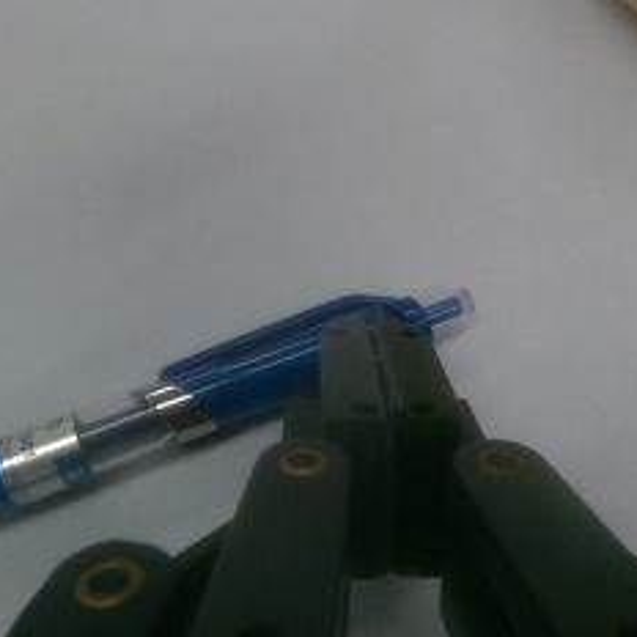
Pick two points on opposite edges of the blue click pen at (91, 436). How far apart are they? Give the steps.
True span ≈ 1.1 cm
Edges: (81, 409), (105, 471)
Span in pixels = √((105 - 81)² + (471 - 409)²) = 66 px
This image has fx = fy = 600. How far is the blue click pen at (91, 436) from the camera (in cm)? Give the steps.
Distance from the camera = focal length · true span / span in pixels = 600 · 1.1 / 66 = 10.0 cm
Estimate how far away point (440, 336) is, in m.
0.12
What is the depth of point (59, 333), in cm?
11.8
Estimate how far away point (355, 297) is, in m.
0.12
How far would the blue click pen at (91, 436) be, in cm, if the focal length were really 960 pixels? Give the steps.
Distance from the camera = focal length · true span / span in pixels = 960 · 1.1 / 66 = 16.0 cm
